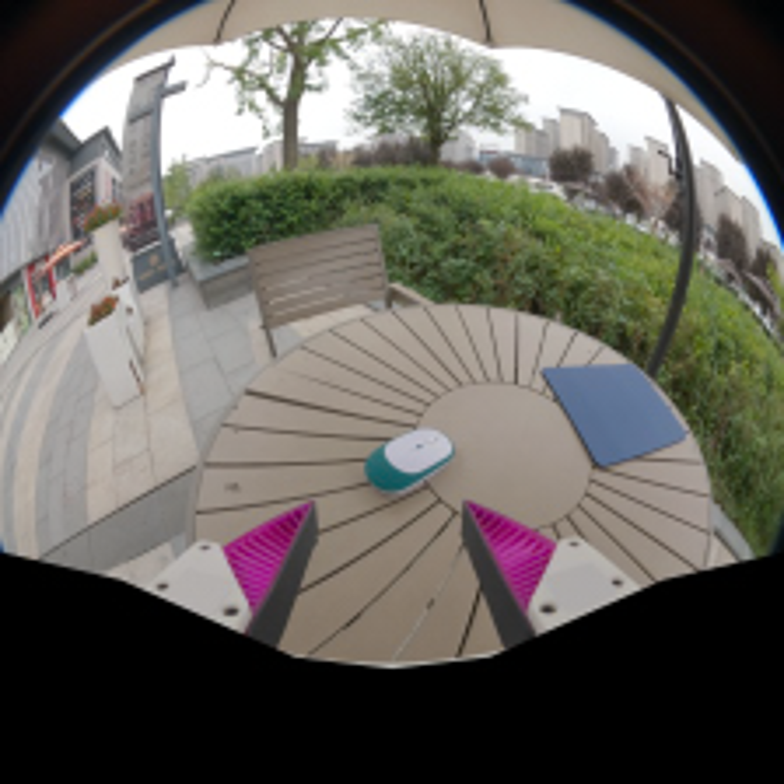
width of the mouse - 5.3 centimeters
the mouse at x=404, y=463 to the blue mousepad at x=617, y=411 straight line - 35.3 centimeters
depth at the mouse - 30.5 centimeters
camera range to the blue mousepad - 38.3 centimeters
